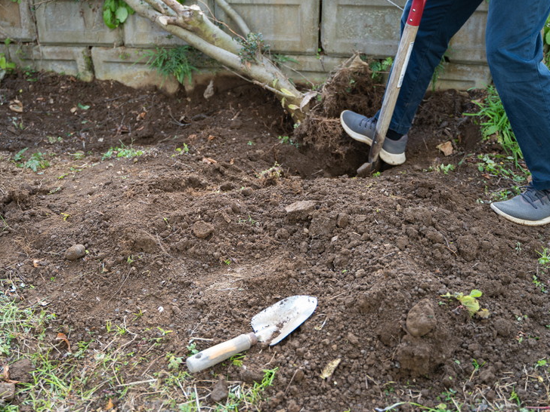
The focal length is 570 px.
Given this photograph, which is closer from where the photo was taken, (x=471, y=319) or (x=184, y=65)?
(x=471, y=319)

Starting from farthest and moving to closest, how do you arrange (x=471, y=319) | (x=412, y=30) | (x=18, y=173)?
(x=18, y=173), (x=412, y=30), (x=471, y=319)

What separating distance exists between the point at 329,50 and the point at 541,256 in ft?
6.43

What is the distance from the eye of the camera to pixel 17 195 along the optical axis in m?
2.96

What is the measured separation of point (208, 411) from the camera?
1.98 meters

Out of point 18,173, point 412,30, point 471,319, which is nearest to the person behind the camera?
point 471,319

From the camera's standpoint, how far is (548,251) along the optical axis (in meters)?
2.60

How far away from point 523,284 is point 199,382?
1384mm

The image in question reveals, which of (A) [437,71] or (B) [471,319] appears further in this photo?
(A) [437,71]

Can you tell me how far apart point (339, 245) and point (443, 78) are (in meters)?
1.75

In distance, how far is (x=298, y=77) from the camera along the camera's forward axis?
3.92 m

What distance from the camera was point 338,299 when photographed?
2.30m

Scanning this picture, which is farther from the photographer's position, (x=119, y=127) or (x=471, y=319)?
(x=119, y=127)

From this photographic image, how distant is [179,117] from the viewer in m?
3.99

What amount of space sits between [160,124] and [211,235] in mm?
1535

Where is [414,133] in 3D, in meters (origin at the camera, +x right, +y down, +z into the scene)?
(0.85, -0.44, 3.54)

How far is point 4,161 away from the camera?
11.7ft

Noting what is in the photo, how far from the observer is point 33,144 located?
383 cm

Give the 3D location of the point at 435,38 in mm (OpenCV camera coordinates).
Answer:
(837, -874, 3051)

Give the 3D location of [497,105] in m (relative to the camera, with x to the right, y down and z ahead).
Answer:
(1.33, -0.60, 3.50)

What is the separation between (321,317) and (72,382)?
0.97 meters

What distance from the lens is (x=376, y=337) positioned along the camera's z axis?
84.9 inches

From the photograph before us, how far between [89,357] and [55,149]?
6.57 feet
